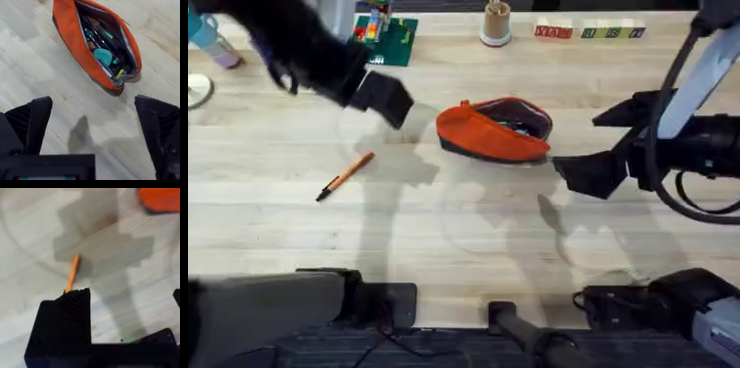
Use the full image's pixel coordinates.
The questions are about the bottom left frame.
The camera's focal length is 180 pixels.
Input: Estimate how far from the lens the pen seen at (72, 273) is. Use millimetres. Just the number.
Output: 356
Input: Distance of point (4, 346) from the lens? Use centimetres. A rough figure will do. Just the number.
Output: 42
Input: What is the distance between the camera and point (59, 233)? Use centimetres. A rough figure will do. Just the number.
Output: 33
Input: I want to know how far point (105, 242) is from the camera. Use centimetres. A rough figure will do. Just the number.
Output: 35
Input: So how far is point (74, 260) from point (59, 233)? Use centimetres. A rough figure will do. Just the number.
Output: 6
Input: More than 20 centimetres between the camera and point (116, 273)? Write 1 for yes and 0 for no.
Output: 1
